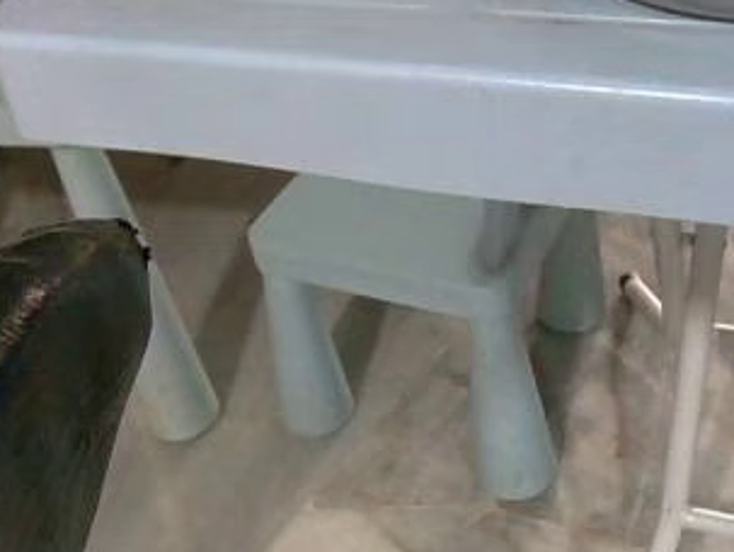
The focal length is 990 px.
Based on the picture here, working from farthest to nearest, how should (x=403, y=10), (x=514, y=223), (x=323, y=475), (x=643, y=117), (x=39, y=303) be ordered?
(x=323, y=475)
(x=514, y=223)
(x=403, y=10)
(x=643, y=117)
(x=39, y=303)

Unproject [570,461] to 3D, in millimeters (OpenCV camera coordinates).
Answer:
(208, 187, 1013)

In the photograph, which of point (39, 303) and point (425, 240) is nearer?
point (39, 303)

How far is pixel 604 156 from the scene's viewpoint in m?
0.259

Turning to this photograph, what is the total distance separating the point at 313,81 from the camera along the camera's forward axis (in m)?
0.285

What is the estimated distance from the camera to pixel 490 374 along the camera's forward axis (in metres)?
0.904

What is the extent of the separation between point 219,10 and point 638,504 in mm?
779

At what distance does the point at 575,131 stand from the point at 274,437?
2.911 feet

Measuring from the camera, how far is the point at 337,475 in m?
1.051

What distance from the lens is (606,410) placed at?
3.447 ft

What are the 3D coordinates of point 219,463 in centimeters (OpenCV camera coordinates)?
(-15.8, 20.2, 109.1)

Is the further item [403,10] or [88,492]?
[403,10]

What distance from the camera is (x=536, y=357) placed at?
1.121m

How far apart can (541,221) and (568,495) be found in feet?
0.934

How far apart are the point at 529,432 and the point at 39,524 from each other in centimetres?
89.0

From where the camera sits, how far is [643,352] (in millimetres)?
1101

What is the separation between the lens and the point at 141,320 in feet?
0.334

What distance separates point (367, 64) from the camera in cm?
27.6

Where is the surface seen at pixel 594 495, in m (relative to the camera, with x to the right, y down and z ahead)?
(0.225, 0.215, 0.980)

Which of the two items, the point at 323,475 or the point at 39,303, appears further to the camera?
the point at 323,475

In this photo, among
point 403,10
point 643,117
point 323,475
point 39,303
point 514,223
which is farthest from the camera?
point 323,475

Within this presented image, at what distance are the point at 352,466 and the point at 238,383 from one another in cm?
19.4

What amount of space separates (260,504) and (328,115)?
0.811m
